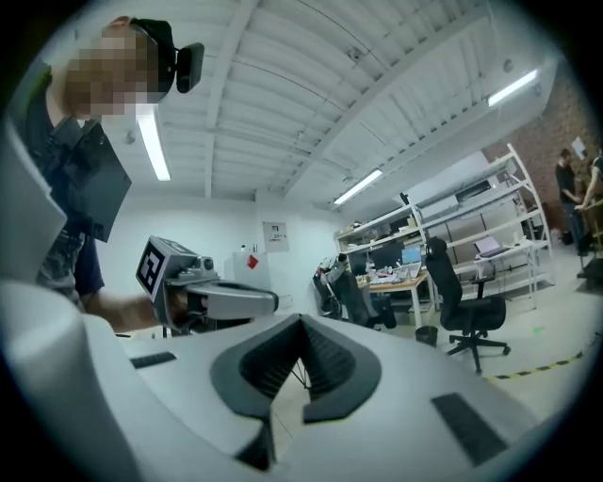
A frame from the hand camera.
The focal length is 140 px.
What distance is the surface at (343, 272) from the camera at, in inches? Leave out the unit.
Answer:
57.5
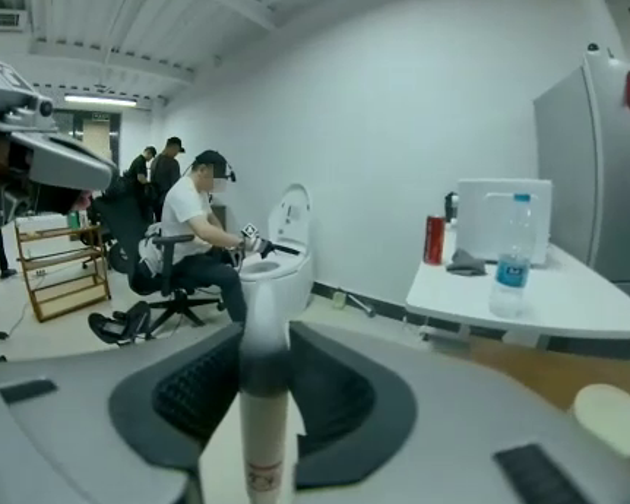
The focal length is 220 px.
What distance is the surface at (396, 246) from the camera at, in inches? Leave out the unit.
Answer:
62.8
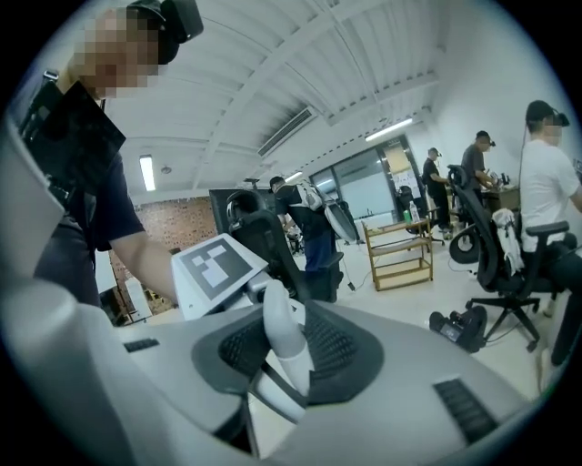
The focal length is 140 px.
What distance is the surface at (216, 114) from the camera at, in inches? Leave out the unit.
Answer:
61.8
